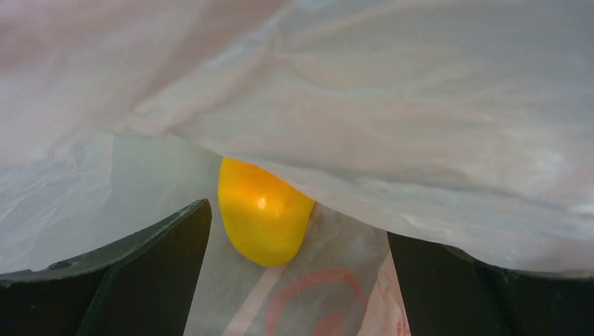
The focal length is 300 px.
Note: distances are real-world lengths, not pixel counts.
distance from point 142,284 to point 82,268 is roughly 2cm
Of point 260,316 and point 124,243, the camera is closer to point 124,243.
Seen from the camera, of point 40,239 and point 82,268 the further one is point 40,239.
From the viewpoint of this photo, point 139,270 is 8cm away.
